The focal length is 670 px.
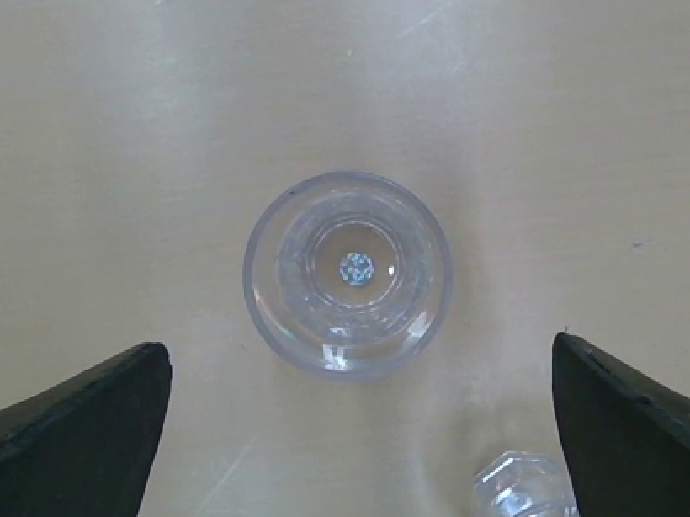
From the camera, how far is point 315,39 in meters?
0.27

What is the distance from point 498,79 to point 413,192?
5.7cm

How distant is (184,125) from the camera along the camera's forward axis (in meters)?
0.27

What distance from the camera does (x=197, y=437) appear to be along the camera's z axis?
0.918ft

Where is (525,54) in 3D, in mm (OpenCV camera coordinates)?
(73, -82, 265)

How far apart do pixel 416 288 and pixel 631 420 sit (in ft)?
0.57

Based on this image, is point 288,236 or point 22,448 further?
point 288,236

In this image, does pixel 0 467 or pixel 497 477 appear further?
pixel 497 477

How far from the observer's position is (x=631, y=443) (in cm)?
9.8

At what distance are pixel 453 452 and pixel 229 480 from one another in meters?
0.10

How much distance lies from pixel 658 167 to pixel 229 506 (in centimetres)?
22.7

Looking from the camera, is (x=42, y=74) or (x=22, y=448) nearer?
(x=22, y=448)

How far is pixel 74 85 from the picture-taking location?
27.5cm

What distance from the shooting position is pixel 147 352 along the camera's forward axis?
0.14m

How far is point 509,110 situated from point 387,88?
0.05m

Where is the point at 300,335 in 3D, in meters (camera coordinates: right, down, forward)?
(-0.018, 0.032, 0.276)

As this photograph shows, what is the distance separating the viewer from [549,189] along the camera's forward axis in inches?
10.53

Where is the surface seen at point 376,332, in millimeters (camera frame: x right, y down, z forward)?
(13, 31, 274)

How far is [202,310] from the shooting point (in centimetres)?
27.7

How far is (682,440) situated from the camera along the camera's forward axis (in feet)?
0.28

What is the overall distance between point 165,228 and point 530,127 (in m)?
0.15
